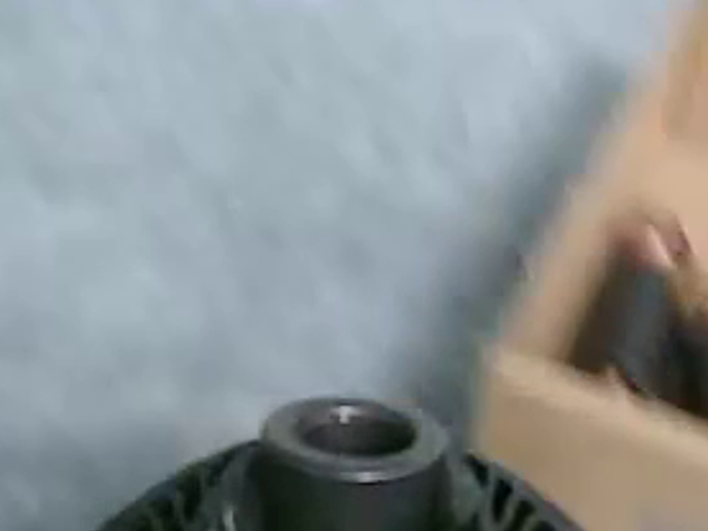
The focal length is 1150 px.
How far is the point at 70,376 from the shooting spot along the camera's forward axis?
0.257 metres

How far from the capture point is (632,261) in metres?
0.261

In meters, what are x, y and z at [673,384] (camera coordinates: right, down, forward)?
(0.069, 0.026, 0.246)

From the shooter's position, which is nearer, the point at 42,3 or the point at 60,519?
the point at 60,519

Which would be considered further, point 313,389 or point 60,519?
point 313,389

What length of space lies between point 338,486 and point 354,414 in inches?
0.65

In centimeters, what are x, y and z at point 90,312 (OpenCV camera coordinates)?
(-6.1, 1.1, 27.1)

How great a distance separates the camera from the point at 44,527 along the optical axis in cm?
23.0

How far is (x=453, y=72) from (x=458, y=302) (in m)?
0.096

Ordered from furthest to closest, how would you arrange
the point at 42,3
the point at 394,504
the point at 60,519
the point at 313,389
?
1. the point at 42,3
2. the point at 313,389
3. the point at 60,519
4. the point at 394,504

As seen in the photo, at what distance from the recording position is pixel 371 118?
0.326 meters

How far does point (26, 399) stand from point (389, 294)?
0.280 ft

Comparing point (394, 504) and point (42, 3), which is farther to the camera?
point (42, 3)

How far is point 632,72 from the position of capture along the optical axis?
34.6 cm

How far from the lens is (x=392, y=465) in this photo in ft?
0.377

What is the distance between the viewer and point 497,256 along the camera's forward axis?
0.941ft

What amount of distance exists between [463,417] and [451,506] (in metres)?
0.131

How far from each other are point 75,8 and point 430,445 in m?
0.280

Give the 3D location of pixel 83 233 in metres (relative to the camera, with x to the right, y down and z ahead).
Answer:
(-0.067, -0.008, 0.291)

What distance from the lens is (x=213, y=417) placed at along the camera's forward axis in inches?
9.81

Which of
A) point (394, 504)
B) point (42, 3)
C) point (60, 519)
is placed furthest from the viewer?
point (42, 3)

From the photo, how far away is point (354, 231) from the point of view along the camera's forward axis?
0.960 feet

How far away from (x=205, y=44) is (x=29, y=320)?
0.119 meters
